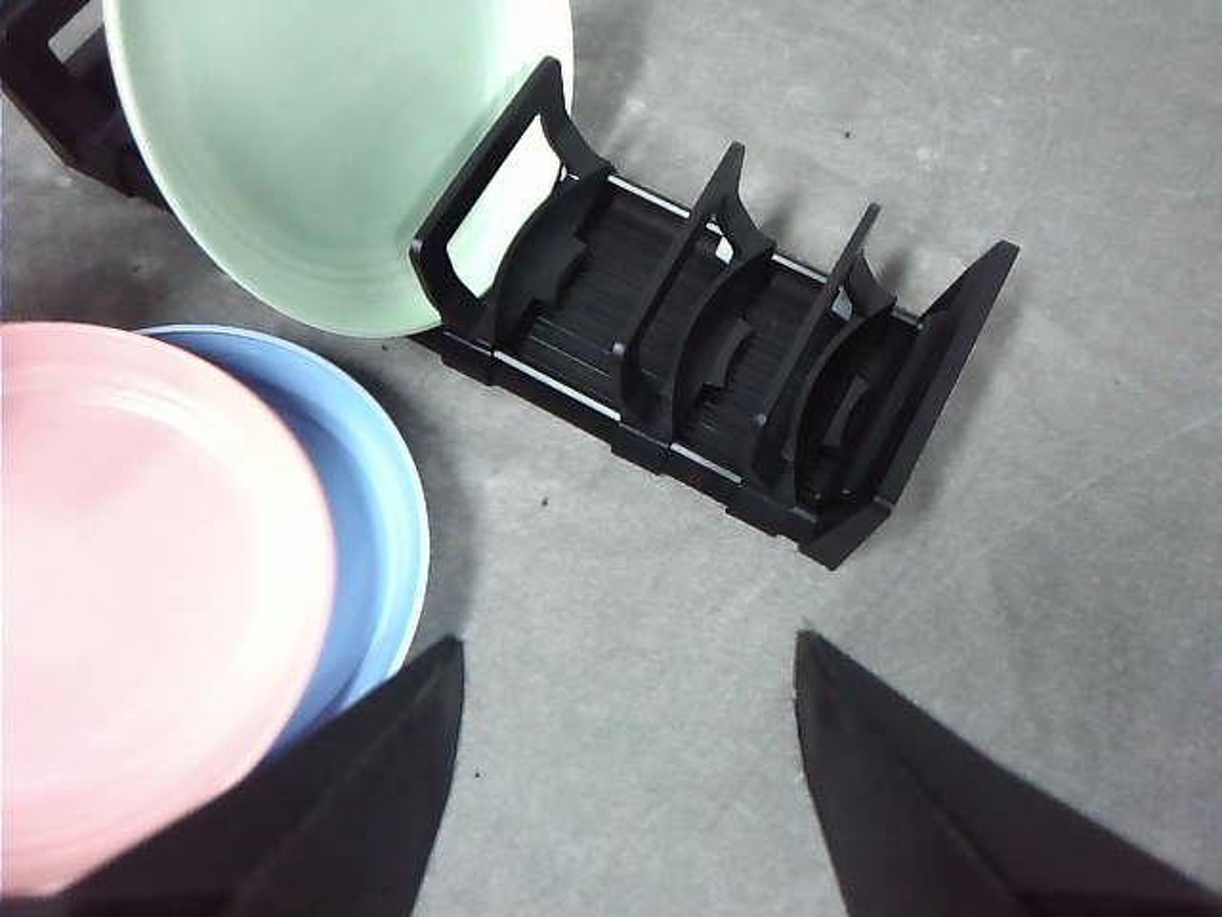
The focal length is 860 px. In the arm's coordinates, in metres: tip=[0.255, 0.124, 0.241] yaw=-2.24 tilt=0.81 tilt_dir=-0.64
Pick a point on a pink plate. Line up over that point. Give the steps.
Pink plate: pixel (136, 595)
Spot straight below the gripper: (636, 786)
Error right in the picture ~ -0.186 m
Error up in the picture ~ 0.063 m
Picture right, in the arm's axes = (cos(yaw), sin(yaw)) = (cos(-2.24), sin(-2.24)) = (-0.620, -0.784)
Picture up, in the arm's axes = (-sin(yaw), cos(yaw)) = (0.784, -0.620)
Move = error right * picture right + error up * picture up = -0.186 * (-0.620, -0.784) + 0.063 * (0.784, -0.620) = (0.165, 0.107) m
New position = tip + move = (0.255, 0.124) + (0.165, 0.107) = (0.420, 0.231) m
Distance to move = sqrt(0.165**2 + 0.107**2) = 0.197 m
Lined up before the move (within 0.02 m)? 0.197 >= 0.02, so no
